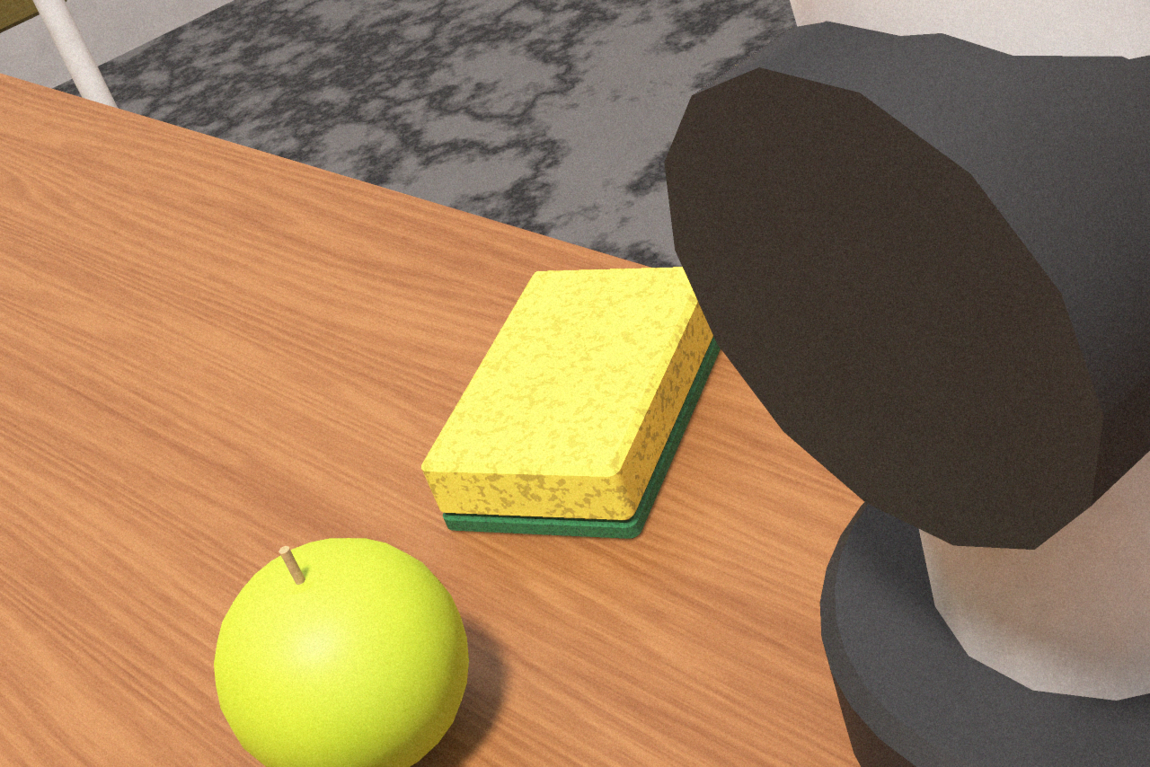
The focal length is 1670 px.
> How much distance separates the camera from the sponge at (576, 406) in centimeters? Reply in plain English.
The depth at the sponge at (576, 406) is 46.3 cm.
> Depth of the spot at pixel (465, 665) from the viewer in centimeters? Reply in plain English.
Judging by eye, the spot at pixel (465, 665) is 40.1 cm from the camera.
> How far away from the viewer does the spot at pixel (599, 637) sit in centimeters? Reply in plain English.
The distance between the camera and the spot at pixel (599, 637) comes out to 42.7 cm.
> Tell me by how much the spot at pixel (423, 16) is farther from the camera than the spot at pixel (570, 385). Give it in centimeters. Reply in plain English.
The spot at pixel (423, 16) is farther from the camera than the spot at pixel (570, 385) by 262.6 cm.
